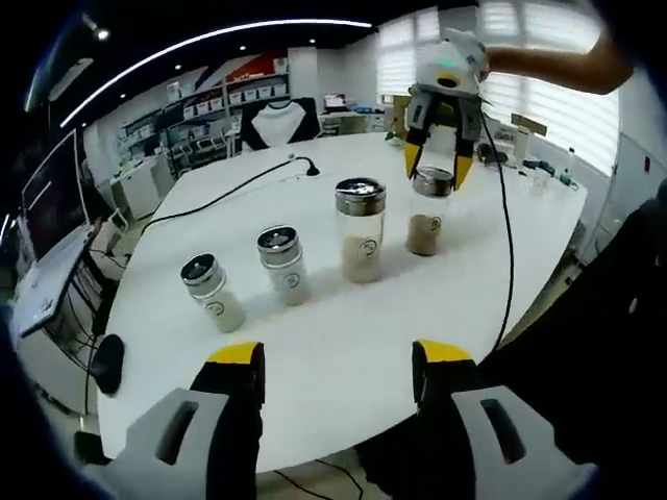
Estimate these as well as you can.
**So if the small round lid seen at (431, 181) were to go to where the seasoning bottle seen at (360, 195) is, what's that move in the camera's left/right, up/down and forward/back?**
Left 95 mm, down 31 mm, back 38 mm.

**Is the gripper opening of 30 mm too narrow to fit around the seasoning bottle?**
Yes.

